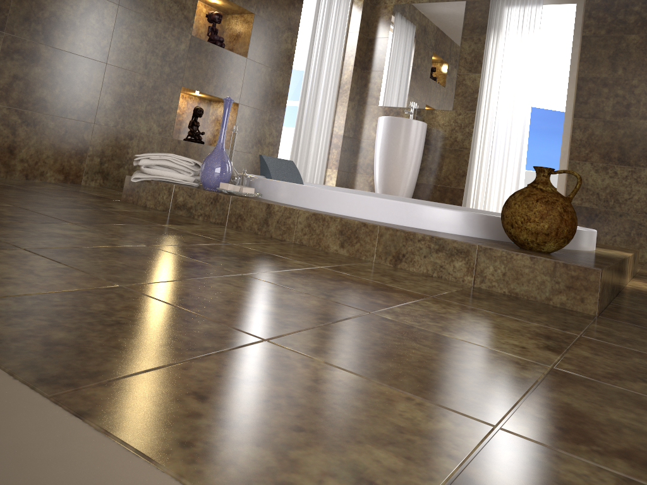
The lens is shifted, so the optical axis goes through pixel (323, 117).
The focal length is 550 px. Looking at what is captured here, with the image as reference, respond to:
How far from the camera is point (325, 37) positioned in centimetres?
500

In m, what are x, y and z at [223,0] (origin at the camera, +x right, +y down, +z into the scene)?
(-0.74, -0.86, 4.03)

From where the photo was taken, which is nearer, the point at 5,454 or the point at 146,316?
the point at 5,454

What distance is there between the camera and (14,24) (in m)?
2.74

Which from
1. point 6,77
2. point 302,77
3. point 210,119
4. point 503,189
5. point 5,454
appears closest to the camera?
point 5,454

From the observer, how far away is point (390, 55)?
18.3 ft

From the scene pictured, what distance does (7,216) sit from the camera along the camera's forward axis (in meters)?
1.55

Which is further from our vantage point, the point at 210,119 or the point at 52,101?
the point at 210,119

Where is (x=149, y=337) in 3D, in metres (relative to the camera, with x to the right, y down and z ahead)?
(-0.23, 0.29, 0.73)

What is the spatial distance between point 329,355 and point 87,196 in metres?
2.07

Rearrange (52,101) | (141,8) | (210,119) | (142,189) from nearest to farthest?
(142,189) < (52,101) < (141,8) < (210,119)

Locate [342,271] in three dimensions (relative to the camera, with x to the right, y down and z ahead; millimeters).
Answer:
(52, 429, 1512)

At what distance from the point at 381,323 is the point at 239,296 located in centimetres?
27

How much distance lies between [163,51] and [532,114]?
59.0ft

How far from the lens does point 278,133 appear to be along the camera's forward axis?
15.1 feet

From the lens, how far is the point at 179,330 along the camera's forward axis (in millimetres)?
778

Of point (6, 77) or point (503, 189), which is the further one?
point (503, 189)

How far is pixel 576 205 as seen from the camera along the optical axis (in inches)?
174

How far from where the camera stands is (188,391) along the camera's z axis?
580 mm

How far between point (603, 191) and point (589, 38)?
50.6 inches

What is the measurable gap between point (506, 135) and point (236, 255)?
3759mm

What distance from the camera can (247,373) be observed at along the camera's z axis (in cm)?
66

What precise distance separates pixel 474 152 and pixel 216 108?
2309mm
